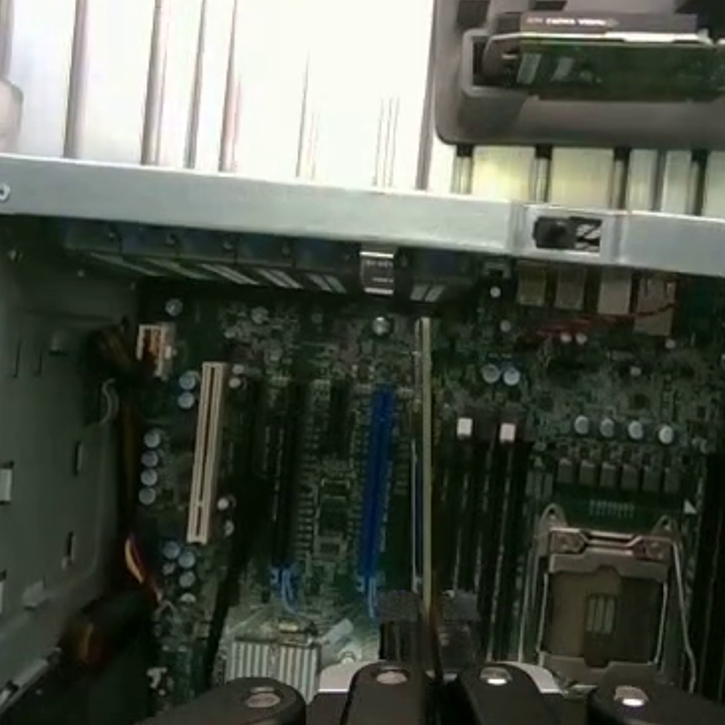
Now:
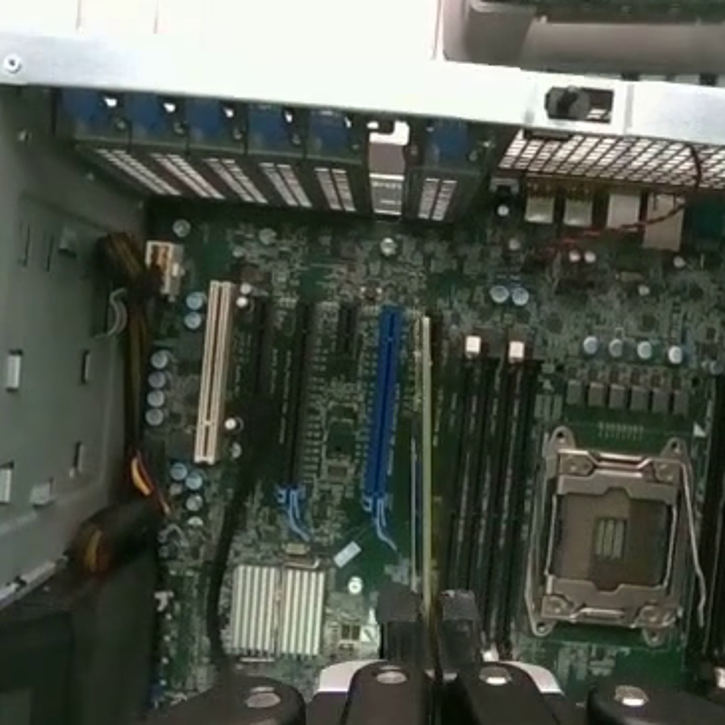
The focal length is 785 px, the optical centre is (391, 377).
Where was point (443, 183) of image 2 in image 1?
[434, 286]
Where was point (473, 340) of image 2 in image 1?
[465, 422]
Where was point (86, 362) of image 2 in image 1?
[78, 453]
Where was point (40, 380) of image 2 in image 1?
[31, 485]
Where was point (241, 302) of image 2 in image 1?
[233, 383]
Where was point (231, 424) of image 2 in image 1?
[224, 503]
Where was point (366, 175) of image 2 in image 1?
[357, 277]
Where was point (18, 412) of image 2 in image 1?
[10, 523]
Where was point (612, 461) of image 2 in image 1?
[603, 539]
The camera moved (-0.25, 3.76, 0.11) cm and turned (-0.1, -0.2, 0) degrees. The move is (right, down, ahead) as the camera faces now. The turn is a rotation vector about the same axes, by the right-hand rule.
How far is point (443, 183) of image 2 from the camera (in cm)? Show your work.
In image 1: (434, 286)
Lens distortion: small
Without the rotation = (434, 286) rotated by (0.1, 0.2, 0) degrees = (437, 285)
Disparity in y = 285 − 183 = 102 px
Pixels from centre = 285 − 377 = -92 px
Depth = (focal length × move down − pixels from centre × move ahead) / disparity = (785 × 3.76 − (-92) × 0.11) / 102 = (2951.6 − (-10.12)) / 102 = 2961.72 / 102 = 29.0 cm
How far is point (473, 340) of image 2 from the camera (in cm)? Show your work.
In image 1: (465, 422)
Lens distortion: small
Without the rotation = (465, 422) rotated by (0.1, 0.2, 0) degrees = (468, 421)
Disparity in y = 421 − 340 = 81 px
Pixels from centre = 421 − 377 = 44 px
Depth = (focal length × move down − pixels from centre × move ahead) / disparity = (785 × 3.76 − 44 × 0.11) / 81 = (2951.6 − 4.84) / 81 = 2946.76 / 81 = 36.4 cm
